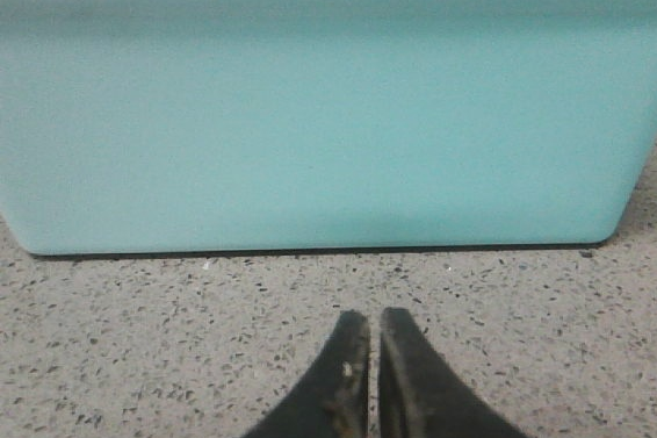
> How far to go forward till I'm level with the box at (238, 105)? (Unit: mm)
Still 77 mm.
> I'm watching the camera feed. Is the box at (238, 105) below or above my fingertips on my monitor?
In the image, the box at (238, 105) is above the fingertips.
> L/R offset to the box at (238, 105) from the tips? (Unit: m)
Around 0.039 m left.
